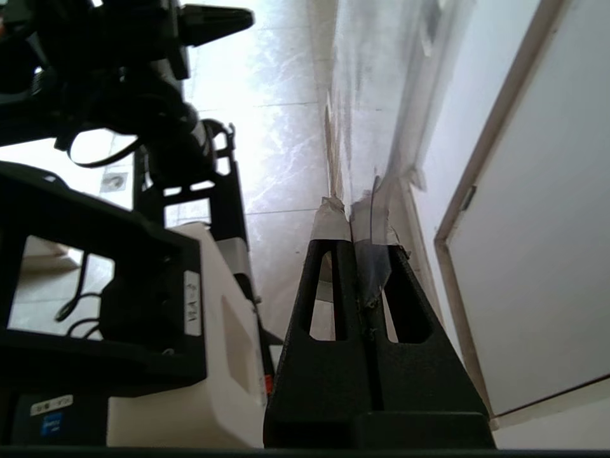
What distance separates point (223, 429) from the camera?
22.8 centimeters

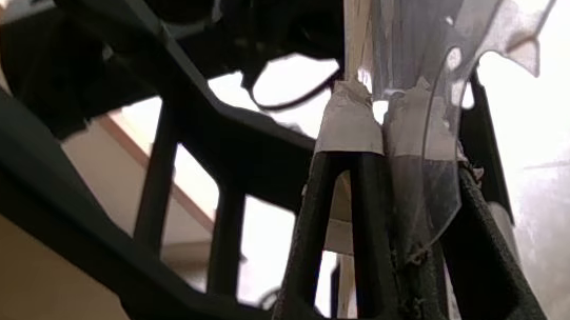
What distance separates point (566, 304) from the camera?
134.8 centimeters

